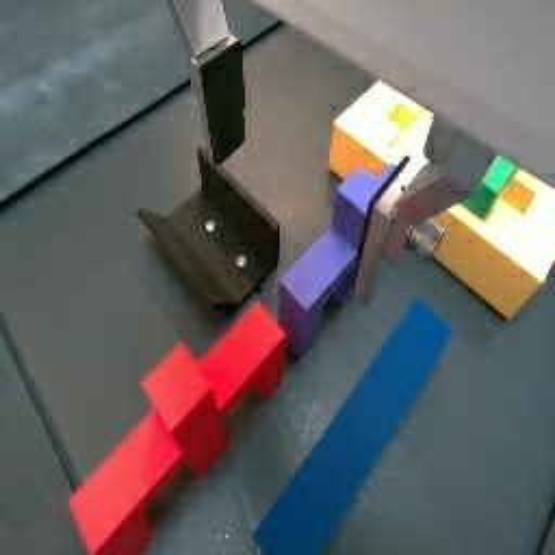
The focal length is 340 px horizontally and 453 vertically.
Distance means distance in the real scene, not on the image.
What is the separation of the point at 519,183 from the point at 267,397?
0.982 ft

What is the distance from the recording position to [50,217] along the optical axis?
386 millimetres

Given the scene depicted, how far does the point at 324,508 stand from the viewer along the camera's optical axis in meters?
0.227

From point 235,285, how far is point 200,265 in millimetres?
37

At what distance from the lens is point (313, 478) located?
0.772ft

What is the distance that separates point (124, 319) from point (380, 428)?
9.61 inches

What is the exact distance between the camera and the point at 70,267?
1.168 feet

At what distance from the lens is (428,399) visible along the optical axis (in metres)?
0.298

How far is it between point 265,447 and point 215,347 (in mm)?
84

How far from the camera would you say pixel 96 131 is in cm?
43.6

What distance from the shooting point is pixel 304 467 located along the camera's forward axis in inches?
9.38

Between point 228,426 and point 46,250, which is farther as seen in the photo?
point 46,250

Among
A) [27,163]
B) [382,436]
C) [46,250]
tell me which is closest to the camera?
[382,436]

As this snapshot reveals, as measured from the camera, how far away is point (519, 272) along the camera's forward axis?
296 mm

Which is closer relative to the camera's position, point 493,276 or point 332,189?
point 493,276

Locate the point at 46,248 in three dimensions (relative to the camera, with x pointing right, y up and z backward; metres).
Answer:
(-0.246, 0.024, -0.367)

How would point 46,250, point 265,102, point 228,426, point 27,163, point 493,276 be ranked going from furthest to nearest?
point 265,102
point 27,163
point 46,250
point 493,276
point 228,426

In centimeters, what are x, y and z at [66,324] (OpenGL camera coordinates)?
(-20.0, -3.4, -32.7)

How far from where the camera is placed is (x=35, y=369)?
1.008ft

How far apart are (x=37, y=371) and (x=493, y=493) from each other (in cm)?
39.6

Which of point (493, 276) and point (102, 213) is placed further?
point (102, 213)

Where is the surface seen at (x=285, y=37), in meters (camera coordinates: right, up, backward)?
(0.023, 0.299, -0.559)

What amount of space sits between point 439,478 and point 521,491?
0.210 ft
